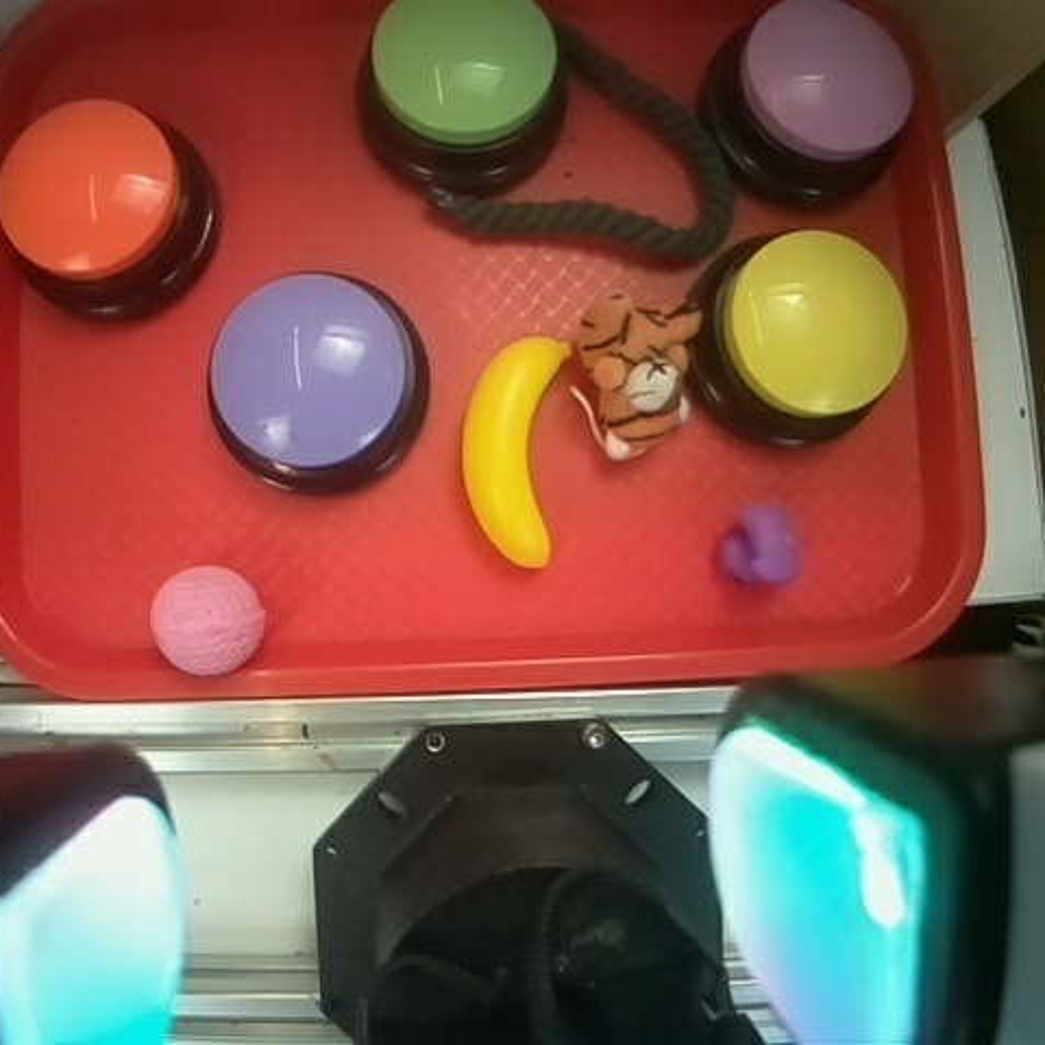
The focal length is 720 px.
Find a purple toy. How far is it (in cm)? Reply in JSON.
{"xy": [760, 549], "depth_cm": 27.0}
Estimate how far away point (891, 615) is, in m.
0.292
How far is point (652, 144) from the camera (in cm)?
30.0
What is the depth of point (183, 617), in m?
0.272
